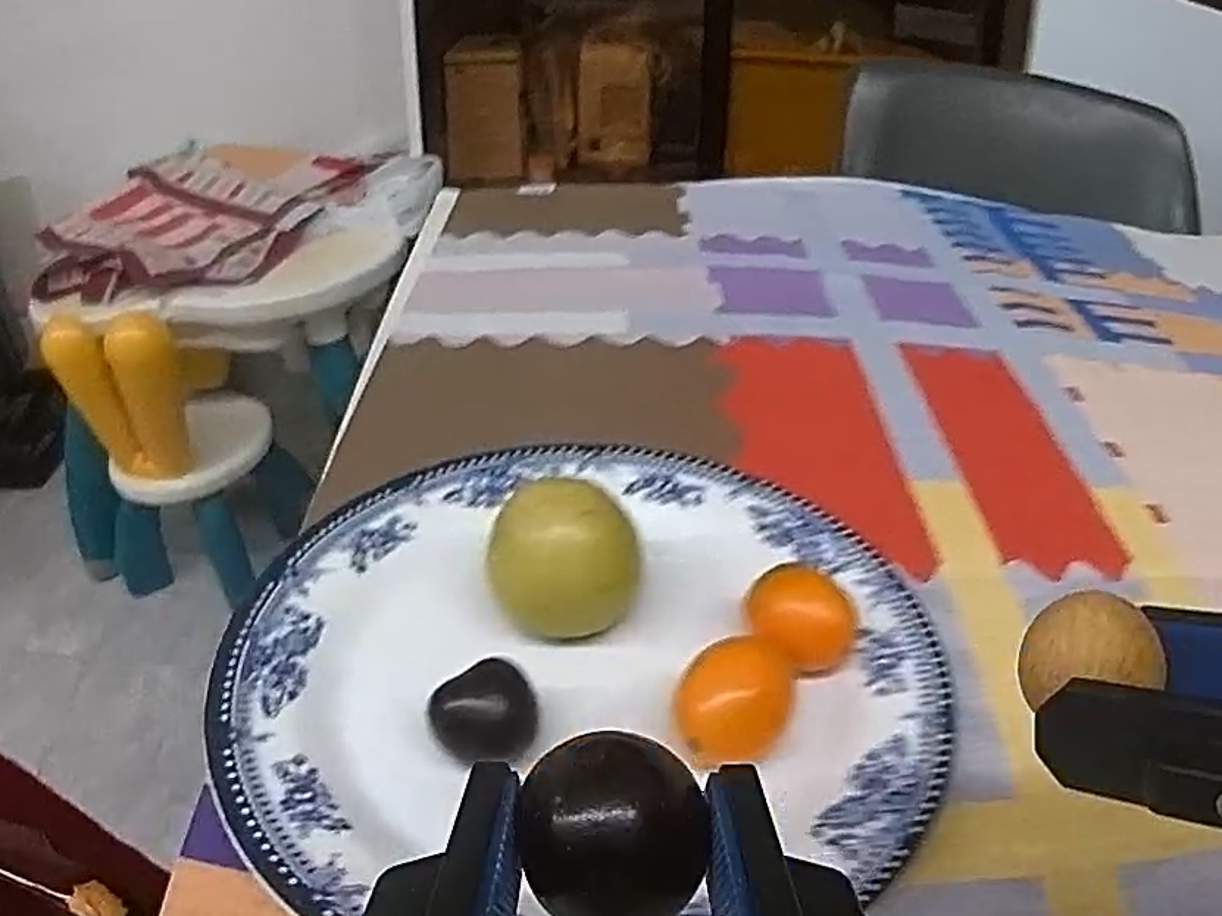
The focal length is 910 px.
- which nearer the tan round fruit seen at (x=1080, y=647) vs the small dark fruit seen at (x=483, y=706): tan round fruit
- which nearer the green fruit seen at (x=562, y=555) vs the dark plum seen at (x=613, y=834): dark plum
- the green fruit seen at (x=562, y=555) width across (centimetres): 4.6
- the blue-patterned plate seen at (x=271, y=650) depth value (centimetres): 25.9
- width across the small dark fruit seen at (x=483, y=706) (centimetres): 2.9
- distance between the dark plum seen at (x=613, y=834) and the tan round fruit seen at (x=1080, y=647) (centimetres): 8.1
